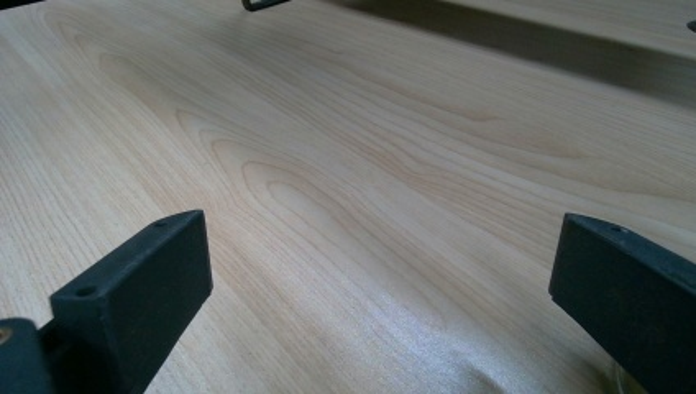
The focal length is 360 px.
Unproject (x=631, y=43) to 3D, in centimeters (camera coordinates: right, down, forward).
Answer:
(33.1, -17.9, 41.4)

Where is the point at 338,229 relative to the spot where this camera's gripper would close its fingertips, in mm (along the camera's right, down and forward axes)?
(-14, 14, 110)

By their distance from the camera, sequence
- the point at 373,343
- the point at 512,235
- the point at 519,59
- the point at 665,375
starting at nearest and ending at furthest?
1. the point at 665,375
2. the point at 373,343
3. the point at 512,235
4. the point at 519,59

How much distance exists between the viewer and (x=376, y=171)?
0.261 meters

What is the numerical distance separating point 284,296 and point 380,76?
256mm

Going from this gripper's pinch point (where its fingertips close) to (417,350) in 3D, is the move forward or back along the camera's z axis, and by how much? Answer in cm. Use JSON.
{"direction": "forward", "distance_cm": 5.6}

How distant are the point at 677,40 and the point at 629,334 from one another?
0.519 meters

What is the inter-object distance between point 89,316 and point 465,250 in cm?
19.1

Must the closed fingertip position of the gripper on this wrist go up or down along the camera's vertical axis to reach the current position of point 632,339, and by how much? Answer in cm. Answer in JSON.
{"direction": "down", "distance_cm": 2.3}

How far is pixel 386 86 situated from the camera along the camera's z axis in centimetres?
34.9

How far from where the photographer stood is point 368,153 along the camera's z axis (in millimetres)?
275

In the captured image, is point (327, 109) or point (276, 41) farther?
point (276, 41)

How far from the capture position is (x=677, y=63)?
0.376 metres

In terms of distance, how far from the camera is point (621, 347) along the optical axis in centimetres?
7.8

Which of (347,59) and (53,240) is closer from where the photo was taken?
(53,240)

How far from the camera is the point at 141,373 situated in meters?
0.063

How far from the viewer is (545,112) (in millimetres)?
313

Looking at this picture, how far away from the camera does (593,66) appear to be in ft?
1.230

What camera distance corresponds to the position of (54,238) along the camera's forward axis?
218 mm

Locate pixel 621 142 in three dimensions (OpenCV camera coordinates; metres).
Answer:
(0.218, -0.044, 0.282)

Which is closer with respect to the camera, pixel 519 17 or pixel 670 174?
pixel 670 174

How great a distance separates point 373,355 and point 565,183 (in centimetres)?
18.4

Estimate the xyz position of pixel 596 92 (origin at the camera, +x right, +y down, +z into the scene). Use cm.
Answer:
(23.6, -9.9, 33.5)

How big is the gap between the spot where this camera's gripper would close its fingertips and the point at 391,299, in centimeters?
9.0

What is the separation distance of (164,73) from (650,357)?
428 mm

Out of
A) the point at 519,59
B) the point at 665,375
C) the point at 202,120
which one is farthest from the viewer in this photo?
the point at 519,59

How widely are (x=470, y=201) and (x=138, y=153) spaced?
25.1 cm
